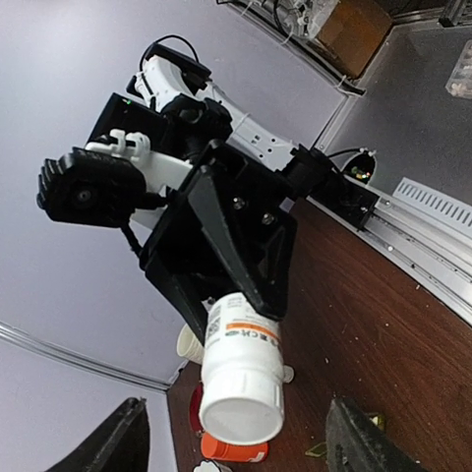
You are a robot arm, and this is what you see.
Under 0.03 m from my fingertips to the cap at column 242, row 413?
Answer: Yes.
